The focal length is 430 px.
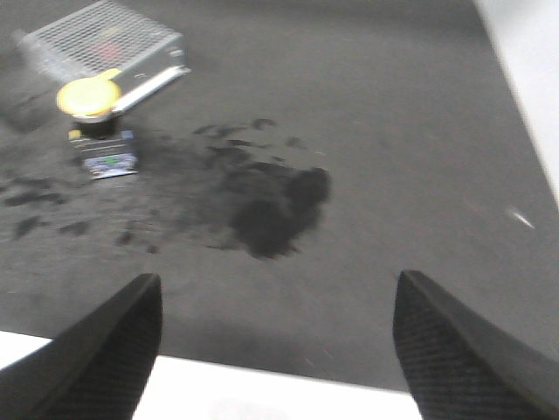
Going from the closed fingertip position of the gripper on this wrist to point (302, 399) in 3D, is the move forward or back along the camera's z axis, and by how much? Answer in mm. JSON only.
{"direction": "forward", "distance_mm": 121}

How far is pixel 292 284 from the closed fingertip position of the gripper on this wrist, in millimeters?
194

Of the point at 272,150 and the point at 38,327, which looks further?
the point at 272,150

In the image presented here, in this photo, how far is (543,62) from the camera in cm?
43.2

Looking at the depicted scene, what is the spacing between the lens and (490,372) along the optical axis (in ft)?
0.24

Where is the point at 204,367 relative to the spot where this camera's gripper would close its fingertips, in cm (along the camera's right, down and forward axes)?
(-4.3, 6.8, 12.8)

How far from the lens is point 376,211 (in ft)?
1.18

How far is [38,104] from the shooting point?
409 mm

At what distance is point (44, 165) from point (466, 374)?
1.210ft

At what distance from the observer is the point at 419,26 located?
556 mm

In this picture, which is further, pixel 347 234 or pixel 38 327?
pixel 347 234

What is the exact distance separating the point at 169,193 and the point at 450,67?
0.35 m

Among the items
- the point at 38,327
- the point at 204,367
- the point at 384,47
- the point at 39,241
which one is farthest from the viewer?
the point at 384,47

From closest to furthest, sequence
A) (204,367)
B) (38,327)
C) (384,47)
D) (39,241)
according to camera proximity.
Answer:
(204,367) < (38,327) < (39,241) < (384,47)

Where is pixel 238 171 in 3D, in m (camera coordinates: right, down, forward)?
(-0.035, -0.022, 0.376)

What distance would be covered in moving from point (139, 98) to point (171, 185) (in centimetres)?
11.2

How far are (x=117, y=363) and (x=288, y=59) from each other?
0.45 metres

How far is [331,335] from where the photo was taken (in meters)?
0.29

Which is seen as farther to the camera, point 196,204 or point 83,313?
point 196,204

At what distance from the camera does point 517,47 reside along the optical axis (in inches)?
19.12

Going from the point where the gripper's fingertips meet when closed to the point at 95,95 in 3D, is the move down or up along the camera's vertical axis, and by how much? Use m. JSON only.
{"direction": "up", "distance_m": 0.102}

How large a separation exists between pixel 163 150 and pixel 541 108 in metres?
0.36

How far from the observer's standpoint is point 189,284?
30.5cm

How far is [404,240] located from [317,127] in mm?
142

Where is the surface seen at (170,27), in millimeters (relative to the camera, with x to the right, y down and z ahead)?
(-128, -198, 510)

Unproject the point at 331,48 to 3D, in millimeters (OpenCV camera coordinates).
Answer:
(61, -173, 509)

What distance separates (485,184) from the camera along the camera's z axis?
388 mm
